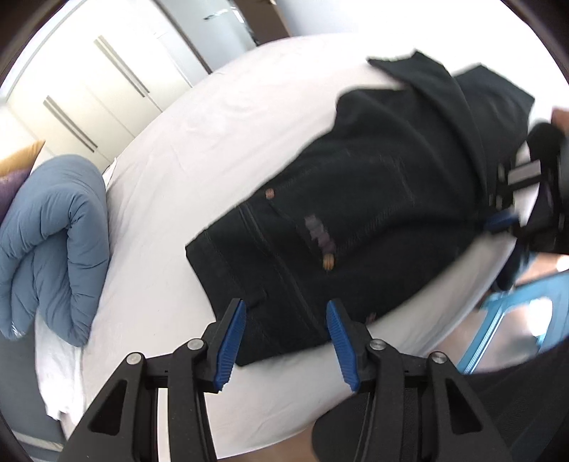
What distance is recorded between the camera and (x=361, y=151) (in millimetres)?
225

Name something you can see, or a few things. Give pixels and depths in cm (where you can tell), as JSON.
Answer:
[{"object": "rolled blue duvet", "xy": [53, 242]}, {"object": "white bed", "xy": [213, 141], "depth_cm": 42.2}]

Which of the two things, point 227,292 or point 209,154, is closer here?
point 227,292

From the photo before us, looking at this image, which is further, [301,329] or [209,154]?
[209,154]

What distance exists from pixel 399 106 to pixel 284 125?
0.671 ft

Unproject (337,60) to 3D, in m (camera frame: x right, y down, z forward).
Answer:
(0.154, -0.529, 0.449)

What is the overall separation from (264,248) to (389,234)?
11.1 centimetres

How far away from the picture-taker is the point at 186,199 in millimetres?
350

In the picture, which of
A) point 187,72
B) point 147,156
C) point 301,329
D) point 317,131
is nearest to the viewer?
point 301,329

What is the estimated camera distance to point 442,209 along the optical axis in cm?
16.2

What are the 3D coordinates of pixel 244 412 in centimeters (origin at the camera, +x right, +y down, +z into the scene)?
(-3.6, 15.6, 15.4)

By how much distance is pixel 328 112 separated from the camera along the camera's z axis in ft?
1.079

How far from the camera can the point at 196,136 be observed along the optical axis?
484 mm

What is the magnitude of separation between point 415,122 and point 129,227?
567 millimetres

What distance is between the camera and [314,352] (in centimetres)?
16.6

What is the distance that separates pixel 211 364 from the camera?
0.068 m

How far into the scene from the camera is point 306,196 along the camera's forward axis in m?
0.207

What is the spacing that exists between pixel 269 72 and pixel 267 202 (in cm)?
65.1
